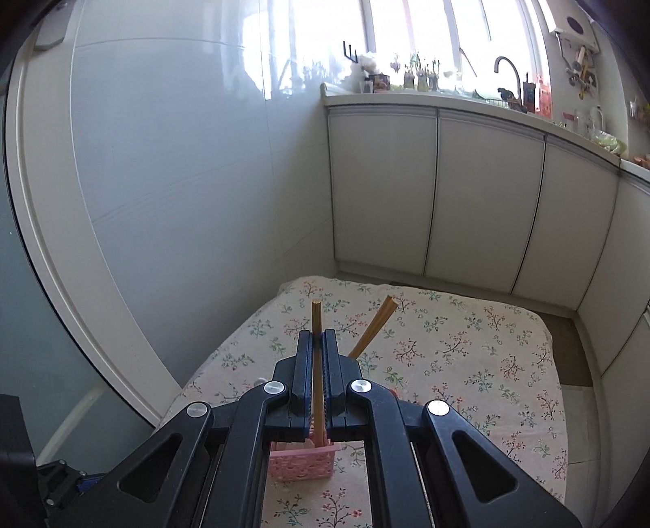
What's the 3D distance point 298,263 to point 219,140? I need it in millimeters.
Around 501 millimetres
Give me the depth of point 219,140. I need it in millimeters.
Around 436 millimetres
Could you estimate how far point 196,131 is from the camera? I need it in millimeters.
Around 378 millimetres
